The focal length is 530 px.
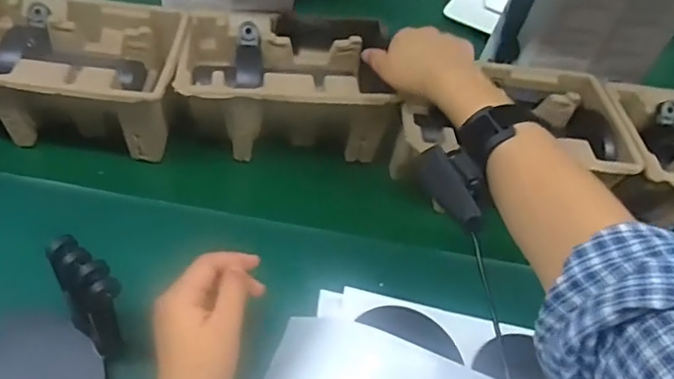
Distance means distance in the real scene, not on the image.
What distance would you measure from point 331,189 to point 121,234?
9.80 inches

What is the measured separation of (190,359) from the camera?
1.108 feet

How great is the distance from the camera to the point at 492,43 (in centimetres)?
70.4

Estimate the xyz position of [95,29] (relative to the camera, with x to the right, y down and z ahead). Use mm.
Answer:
(-267, -176, 551)

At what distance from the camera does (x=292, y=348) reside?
42.7cm

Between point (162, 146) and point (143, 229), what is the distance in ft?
0.345

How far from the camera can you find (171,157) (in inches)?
22.94

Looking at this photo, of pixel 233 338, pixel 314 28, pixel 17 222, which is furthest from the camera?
pixel 314 28

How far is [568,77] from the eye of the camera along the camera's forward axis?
0.601 meters

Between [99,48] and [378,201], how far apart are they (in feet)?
1.164

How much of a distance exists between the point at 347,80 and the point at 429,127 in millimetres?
93

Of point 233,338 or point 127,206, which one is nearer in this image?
point 233,338

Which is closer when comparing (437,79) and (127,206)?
(437,79)

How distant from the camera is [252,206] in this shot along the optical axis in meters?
0.630

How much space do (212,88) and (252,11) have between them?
141mm

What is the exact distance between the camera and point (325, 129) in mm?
572

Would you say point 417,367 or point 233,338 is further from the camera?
point 417,367

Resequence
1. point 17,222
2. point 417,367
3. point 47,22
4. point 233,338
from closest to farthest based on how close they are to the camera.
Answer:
1. point 233,338
2. point 417,367
3. point 17,222
4. point 47,22

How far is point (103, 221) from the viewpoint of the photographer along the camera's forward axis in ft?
1.568

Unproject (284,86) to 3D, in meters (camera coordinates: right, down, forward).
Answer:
(-0.053, -0.101, 0.509)

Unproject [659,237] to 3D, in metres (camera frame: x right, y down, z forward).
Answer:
(0.174, 0.025, 0.309)

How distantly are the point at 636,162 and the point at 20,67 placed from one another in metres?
0.586

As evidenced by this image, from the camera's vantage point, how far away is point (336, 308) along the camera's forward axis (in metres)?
0.438
